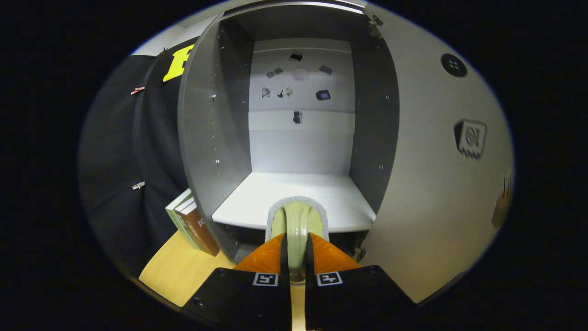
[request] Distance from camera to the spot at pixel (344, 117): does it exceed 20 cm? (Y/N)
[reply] Y
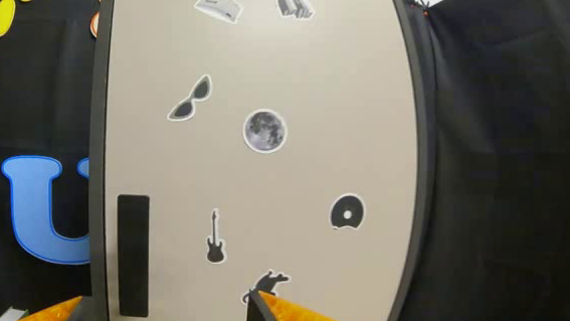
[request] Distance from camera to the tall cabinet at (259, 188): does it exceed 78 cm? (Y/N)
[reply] N
